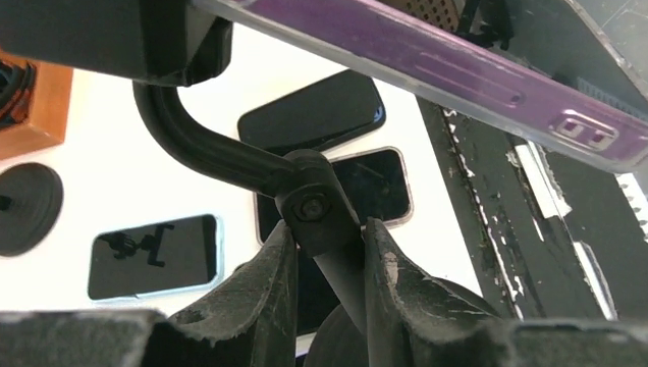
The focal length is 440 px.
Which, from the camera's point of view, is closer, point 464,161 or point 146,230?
point 464,161

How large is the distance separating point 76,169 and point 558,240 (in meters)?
0.519

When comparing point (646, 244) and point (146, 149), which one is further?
point (146, 149)

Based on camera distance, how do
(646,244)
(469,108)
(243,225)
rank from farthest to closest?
(243,225)
(646,244)
(469,108)

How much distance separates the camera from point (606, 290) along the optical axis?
0.330 meters

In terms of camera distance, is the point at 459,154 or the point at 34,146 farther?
the point at 34,146

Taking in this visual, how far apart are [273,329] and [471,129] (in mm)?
367

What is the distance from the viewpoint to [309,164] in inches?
4.96

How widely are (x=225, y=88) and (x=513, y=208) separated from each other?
1.092ft

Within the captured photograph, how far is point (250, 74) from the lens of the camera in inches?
19.83

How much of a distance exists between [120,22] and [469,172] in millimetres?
368

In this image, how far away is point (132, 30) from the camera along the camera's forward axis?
6.6 centimetres

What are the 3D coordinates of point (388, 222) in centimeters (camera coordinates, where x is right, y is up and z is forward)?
(5.8, -3.5, 39.5)

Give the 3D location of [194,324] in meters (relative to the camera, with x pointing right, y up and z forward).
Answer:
(-0.020, -0.022, 0.070)

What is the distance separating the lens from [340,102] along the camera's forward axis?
0.449 meters

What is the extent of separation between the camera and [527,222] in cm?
36.6

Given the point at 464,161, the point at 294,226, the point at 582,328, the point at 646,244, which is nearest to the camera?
the point at 582,328

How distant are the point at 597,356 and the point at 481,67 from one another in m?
0.050

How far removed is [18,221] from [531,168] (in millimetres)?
545

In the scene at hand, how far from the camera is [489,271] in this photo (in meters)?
0.364

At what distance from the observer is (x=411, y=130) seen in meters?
0.427

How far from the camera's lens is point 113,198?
0.499 metres

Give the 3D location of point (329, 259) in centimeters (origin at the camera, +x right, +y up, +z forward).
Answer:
(0.2, -2.3, 13.3)
